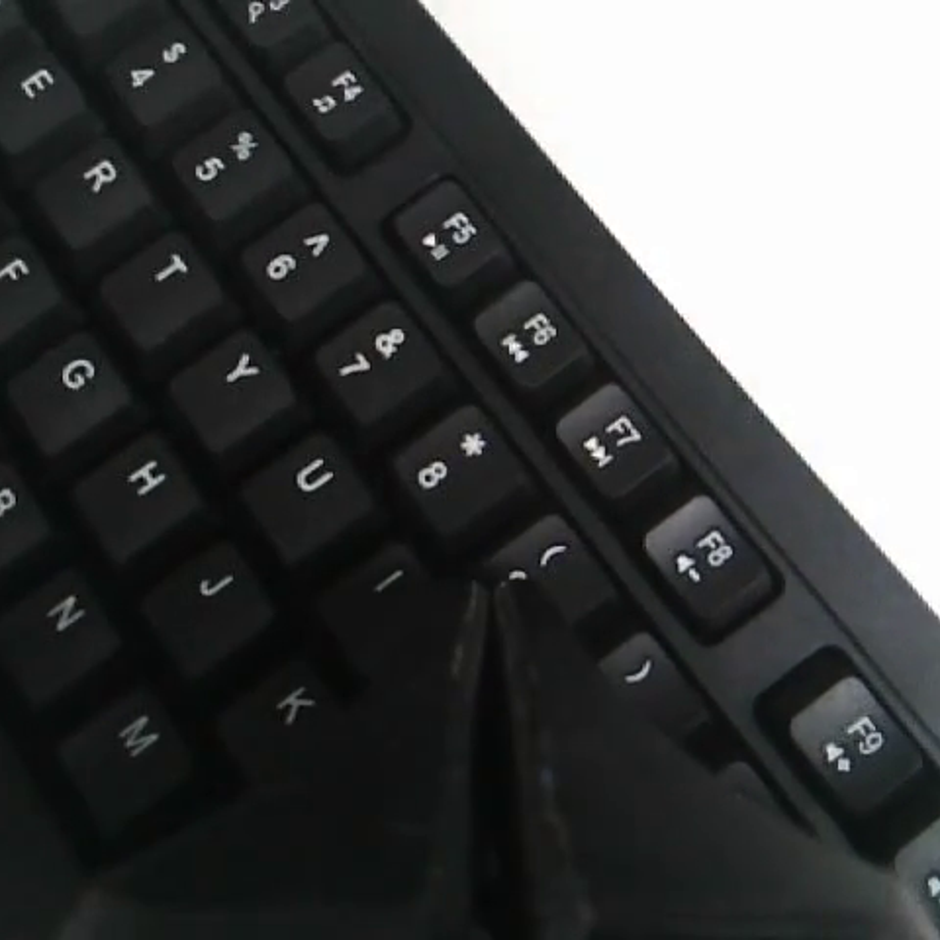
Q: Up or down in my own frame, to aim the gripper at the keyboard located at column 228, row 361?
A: up
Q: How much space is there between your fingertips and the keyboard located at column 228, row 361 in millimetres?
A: approximately 59 mm
